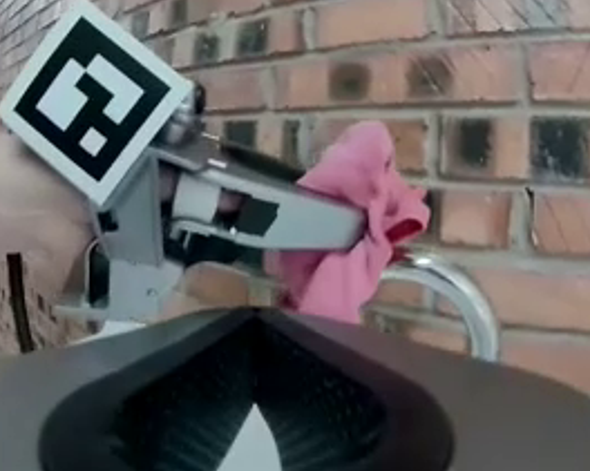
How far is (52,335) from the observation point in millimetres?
751

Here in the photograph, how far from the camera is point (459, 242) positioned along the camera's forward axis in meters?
0.287

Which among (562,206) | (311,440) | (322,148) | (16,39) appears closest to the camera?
(311,440)

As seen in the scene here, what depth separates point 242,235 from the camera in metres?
0.165

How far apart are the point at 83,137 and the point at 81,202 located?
0.038m

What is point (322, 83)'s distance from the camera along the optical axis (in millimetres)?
313

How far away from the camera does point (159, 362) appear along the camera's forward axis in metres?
0.078

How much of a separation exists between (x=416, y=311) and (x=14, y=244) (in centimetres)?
31.3

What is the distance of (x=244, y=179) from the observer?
152 millimetres

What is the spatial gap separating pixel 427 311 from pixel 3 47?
137.4 cm

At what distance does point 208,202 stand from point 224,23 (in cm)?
31.3

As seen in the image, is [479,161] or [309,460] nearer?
[309,460]

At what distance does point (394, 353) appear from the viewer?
0.298 feet

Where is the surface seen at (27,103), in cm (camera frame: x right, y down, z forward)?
(-10.8, -4.8, 10.4)

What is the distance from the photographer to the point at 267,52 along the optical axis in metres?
0.332

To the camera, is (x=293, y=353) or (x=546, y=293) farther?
(x=546, y=293)

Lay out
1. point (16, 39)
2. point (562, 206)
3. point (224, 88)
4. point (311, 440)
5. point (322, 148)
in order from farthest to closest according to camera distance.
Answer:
point (16, 39), point (224, 88), point (322, 148), point (562, 206), point (311, 440)

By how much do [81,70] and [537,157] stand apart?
31.4 cm

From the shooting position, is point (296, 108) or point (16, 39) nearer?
point (296, 108)

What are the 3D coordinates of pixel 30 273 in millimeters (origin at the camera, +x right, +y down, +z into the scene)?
(-699, 138, 769)

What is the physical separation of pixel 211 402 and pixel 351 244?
0.121 m

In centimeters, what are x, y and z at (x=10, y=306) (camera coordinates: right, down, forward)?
(-91.7, 28.9, 91.6)

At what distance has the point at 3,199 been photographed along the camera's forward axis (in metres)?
0.122
